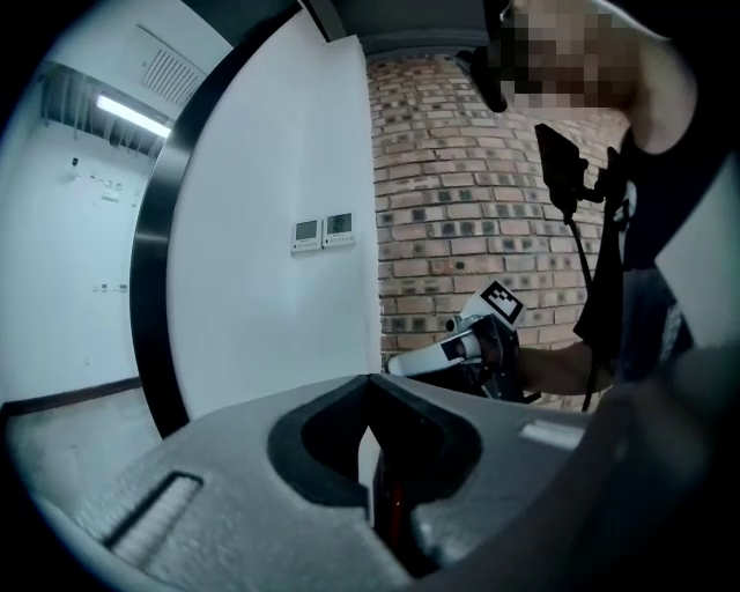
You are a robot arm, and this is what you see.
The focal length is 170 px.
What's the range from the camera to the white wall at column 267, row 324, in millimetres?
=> About 363 mm from the camera.
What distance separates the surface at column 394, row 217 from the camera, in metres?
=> 0.574 m.
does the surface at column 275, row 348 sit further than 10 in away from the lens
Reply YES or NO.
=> YES.
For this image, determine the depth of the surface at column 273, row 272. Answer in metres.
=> The surface at column 273, row 272 sits about 0.389 m away.
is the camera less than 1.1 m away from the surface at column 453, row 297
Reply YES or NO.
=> YES.
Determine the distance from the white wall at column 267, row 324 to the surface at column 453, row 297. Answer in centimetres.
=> About 53.0 cm, straight-line.
